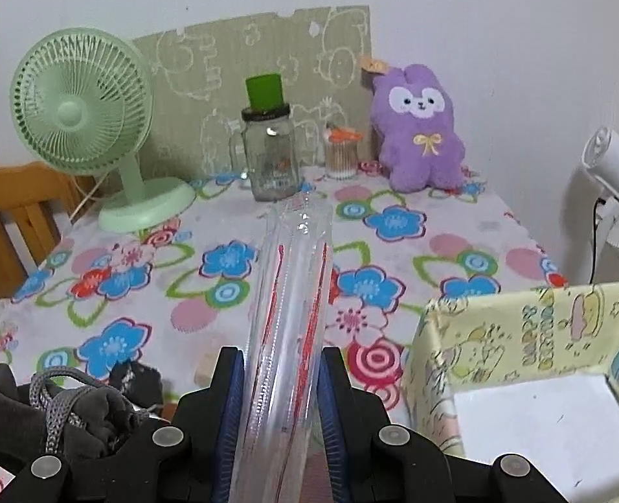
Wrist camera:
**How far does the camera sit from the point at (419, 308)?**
roughly 0.376 metres

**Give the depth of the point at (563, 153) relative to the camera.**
roughly 0.709 metres

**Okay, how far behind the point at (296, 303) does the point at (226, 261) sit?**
roughly 0.368 metres

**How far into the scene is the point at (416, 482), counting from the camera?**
roughly 0.064 metres

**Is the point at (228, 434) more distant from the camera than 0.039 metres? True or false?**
true

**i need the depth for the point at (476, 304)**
roughly 0.234 metres

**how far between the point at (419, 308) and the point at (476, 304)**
roughly 0.144 metres

